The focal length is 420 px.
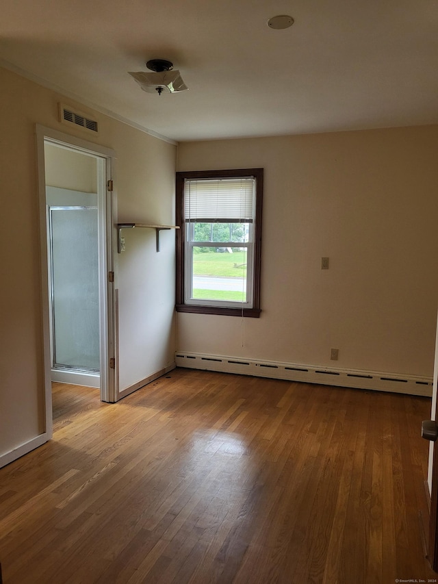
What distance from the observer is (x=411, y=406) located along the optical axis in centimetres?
380

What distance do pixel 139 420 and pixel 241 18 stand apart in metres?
2.82

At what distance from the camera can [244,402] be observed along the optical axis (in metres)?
3.86

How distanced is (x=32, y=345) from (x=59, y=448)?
74cm

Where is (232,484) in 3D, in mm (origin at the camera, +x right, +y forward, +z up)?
(79, 2506, -1140)

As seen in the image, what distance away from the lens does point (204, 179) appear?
461cm

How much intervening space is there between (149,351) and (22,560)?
2.54 metres

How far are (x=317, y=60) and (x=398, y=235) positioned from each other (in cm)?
206

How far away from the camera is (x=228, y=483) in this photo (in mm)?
2512

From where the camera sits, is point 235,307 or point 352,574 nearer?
point 352,574

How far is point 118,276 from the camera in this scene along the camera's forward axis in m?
3.74

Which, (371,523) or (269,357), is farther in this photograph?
(269,357)

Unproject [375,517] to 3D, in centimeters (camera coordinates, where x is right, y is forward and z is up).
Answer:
(82, 221, -118)

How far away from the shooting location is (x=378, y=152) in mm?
3977

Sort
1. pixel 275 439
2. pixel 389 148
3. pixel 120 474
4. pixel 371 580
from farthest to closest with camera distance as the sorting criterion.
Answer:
1. pixel 389 148
2. pixel 275 439
3. pixel 120 474
4. pixel 371 580

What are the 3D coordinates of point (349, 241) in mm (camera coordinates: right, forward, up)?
(1278, 4145, 497)

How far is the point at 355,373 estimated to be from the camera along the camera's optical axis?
423cm

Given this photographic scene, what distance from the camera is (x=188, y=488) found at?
8.05 feet

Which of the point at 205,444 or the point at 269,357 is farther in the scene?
the point at 269,357

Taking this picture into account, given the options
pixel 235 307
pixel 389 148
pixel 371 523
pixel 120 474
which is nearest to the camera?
pixel 371 523

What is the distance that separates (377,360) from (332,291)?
2.64 feet

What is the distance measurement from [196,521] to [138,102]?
9.50 feet

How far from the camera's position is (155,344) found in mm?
4461
